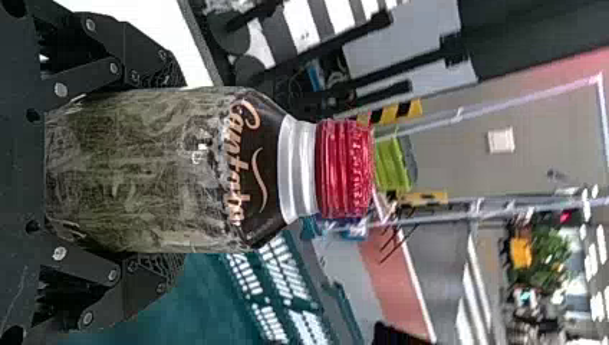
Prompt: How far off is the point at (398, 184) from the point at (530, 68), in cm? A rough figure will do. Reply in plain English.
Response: roughly 94 centimeters

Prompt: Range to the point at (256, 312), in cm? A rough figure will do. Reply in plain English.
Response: Roughly 59 centimeters.

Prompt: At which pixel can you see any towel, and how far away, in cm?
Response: I'd need a view that shows the towel, and this one doesn't.

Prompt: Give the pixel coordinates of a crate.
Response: (208, 302)

